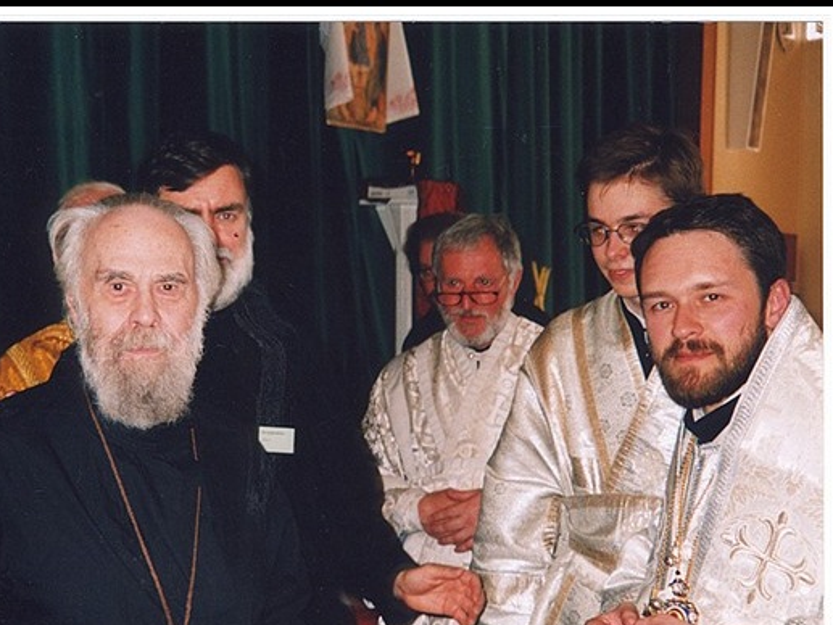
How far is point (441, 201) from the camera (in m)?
2.396
